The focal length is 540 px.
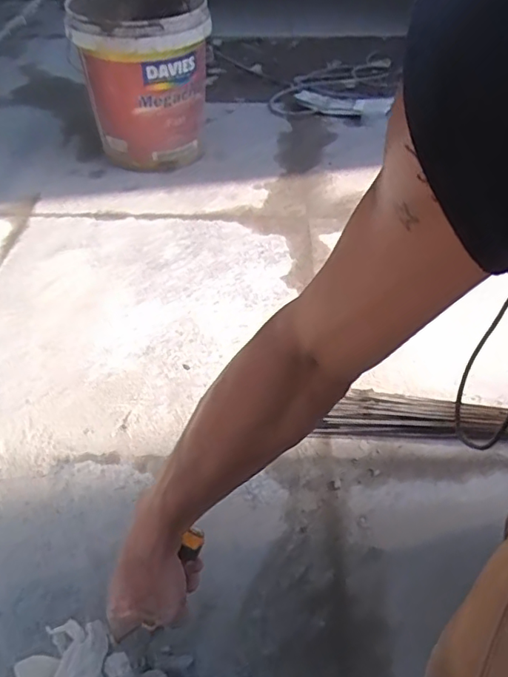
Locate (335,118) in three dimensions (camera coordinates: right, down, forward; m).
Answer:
(0.210, -0.572, 1.408)

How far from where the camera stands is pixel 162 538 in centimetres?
44.6

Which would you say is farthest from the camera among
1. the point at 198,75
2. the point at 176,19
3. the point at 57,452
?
the point at 198,75

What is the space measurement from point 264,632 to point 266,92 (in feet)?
4.592

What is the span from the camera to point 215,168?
4.056 ft

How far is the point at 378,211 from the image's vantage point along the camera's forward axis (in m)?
0.287

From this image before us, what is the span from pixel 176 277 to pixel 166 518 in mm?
620

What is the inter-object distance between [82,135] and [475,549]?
1.265 metres

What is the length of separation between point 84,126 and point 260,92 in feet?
1.653

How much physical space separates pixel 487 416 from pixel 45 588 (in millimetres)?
592

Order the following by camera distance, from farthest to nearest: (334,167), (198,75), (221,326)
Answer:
(334,167) > (198,75) > (221,326)

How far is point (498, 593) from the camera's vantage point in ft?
1.117

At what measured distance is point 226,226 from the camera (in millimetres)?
1094

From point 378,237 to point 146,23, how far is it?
89.6 centimetres

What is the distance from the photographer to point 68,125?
54.74 inches

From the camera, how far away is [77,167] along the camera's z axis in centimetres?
127.4

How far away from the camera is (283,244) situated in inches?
41.89

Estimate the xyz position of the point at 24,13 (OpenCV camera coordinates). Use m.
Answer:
(-0.745, -1.052, 1.760)

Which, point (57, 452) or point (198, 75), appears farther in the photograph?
point (198, 75)

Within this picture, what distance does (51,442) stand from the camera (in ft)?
2.427

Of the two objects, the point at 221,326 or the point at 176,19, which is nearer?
the point at 221,326

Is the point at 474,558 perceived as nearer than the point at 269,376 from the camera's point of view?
No

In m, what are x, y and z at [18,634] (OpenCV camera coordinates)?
(-0.253, 0.318, 0.568)
